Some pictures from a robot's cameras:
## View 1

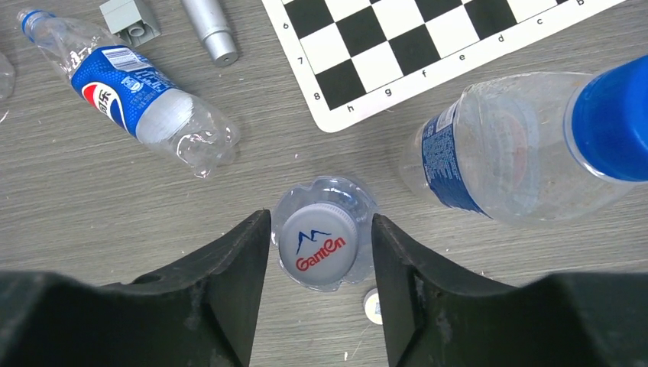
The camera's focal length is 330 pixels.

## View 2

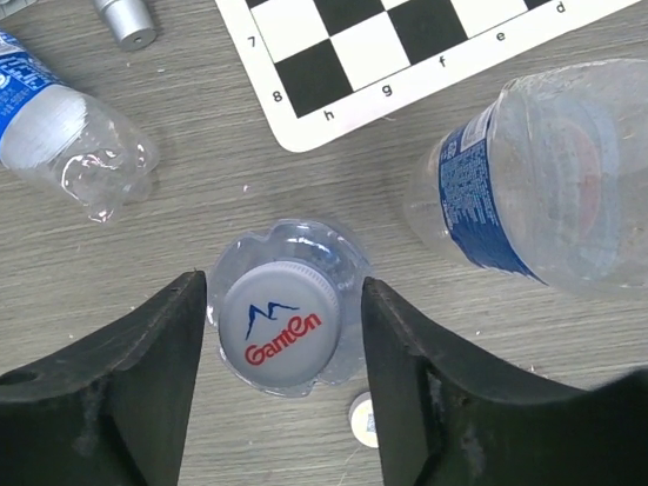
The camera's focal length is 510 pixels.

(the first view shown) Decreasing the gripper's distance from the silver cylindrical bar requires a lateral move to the left.
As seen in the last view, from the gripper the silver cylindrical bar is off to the left.
